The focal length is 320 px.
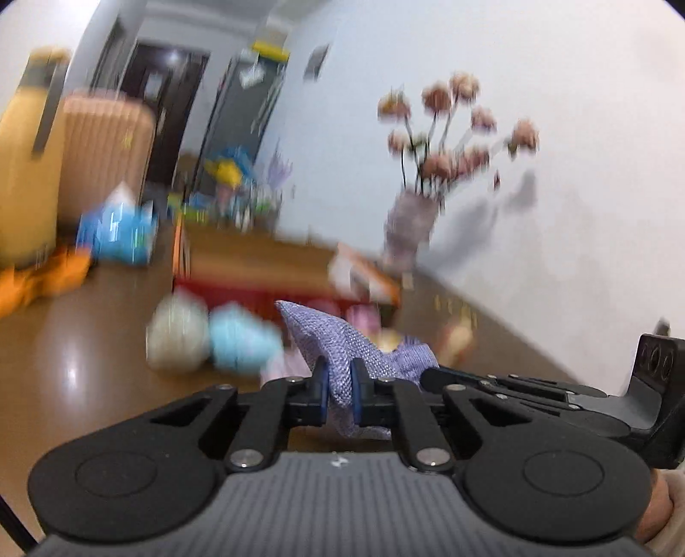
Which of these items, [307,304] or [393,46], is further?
[393,46]

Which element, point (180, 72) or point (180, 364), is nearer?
point (180, 364)

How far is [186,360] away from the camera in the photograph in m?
0.275

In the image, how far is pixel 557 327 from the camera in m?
0.677

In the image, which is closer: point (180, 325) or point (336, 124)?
point (180, 325)

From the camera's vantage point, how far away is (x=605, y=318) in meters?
0.566

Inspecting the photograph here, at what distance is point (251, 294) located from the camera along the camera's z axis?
0.373m

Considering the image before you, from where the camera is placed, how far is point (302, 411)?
9.2 cm

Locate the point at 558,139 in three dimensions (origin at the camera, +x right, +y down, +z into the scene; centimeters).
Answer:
(60.6, -40.9, 67.3)

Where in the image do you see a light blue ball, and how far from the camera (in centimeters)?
[243,342], 30.8 centimeters

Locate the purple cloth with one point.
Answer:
(325, 339)

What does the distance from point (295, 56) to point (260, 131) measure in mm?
861

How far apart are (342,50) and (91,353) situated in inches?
89.27

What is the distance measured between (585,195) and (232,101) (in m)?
3.015

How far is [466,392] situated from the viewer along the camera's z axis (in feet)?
0.304

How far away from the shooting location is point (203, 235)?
20.73 inches

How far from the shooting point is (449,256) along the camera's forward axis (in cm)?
100.4

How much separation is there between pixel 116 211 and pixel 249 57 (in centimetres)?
296.3

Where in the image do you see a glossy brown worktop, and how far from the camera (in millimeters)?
[86,342], 249 millimeters

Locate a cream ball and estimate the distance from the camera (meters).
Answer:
(178,339), 0.264 meters

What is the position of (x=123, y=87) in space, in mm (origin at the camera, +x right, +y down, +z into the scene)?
(-3079, -2796, 3058)
